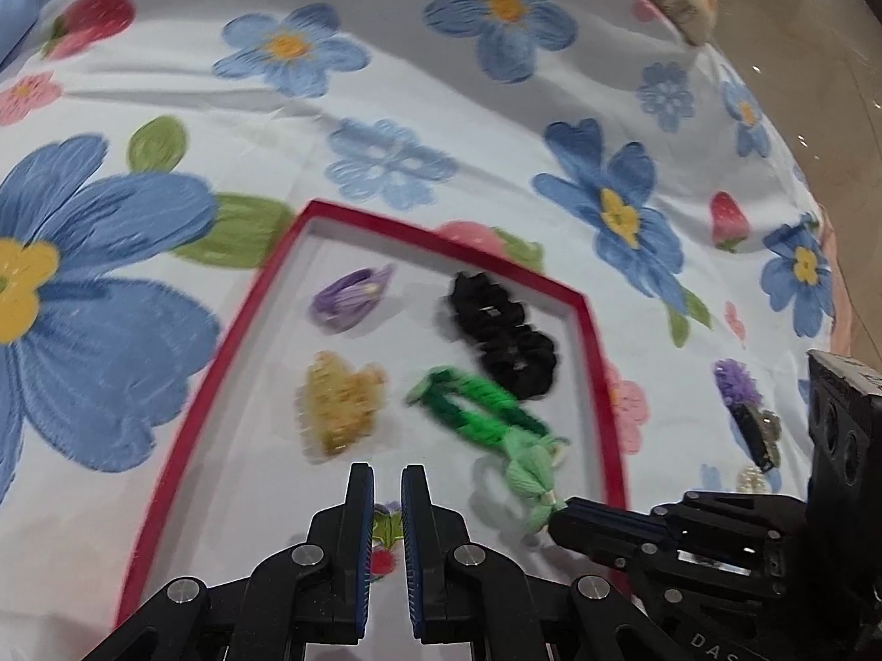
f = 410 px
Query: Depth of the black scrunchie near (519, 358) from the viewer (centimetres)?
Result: 23.6 cm
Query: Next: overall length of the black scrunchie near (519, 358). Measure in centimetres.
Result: 8.8 cm
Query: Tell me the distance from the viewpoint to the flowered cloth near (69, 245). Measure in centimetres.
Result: 17.2 cm
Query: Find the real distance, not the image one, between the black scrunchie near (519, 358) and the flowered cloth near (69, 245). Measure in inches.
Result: 10.9 in
